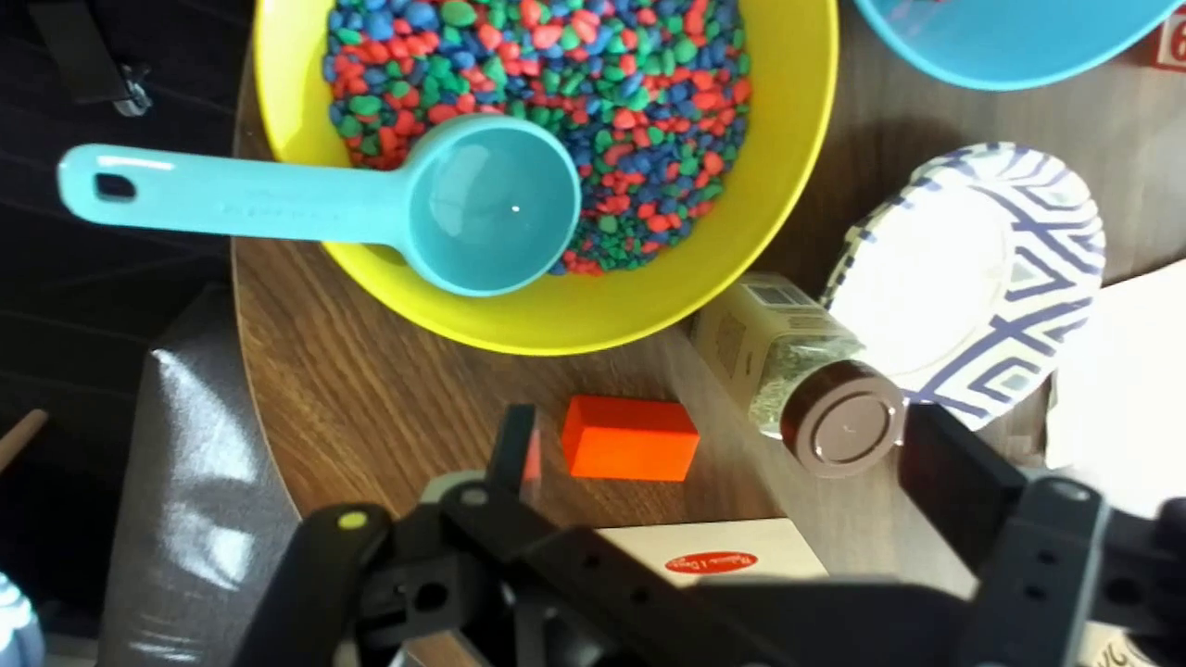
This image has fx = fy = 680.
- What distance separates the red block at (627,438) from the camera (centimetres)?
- 31.9 centimetres
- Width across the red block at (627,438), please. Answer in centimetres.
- 3.8 centimetres
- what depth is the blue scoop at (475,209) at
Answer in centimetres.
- 24.1 centimetres
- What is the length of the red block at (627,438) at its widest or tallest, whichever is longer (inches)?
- 2.6 inches
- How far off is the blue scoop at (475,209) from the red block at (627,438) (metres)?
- 0.134 metres
